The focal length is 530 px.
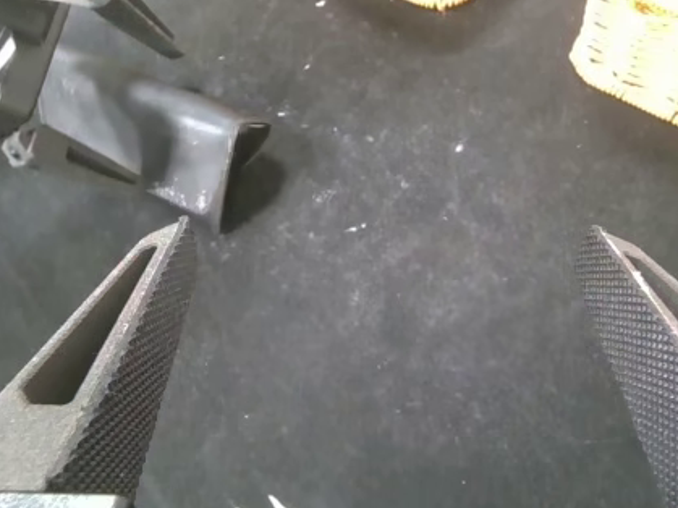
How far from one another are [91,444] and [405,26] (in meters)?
0.324

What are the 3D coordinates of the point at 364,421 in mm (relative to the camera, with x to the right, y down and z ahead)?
(12, 80, 248)

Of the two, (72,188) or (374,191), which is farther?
(72,188)

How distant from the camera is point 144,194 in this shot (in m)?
0.345

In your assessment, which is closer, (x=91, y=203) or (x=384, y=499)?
(x=384, y=499)

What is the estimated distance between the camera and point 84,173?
0.952ft

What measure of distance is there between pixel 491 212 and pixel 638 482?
5.45 inches

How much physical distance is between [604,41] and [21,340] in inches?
14.70

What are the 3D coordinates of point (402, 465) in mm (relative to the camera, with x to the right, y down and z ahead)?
(29, 96, 235)

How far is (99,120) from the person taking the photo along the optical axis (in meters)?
0.341

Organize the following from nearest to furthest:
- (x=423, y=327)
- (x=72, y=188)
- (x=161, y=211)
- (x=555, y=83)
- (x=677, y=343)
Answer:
1. (x=677, y=343)
2. (x=423, y=327)
3. (x=555, y=83)
4. (x=161, y=211)
5. (x=72, y=188)

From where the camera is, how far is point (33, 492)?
73 millimetres

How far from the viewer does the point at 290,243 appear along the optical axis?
11.80 inches

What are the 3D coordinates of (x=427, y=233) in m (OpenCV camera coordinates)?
(0.047, -0.011, 0.279)

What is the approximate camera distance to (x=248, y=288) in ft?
0.968

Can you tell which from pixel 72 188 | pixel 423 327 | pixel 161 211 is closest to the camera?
pixel 423 327

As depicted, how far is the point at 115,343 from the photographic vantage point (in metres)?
0.099

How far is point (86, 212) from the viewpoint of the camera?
1.159ft

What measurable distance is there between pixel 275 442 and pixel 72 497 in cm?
19.3

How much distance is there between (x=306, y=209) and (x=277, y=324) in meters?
0.069

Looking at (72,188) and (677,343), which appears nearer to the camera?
(677,343)

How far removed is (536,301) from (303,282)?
0.120m

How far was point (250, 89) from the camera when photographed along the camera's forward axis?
0.358 metres
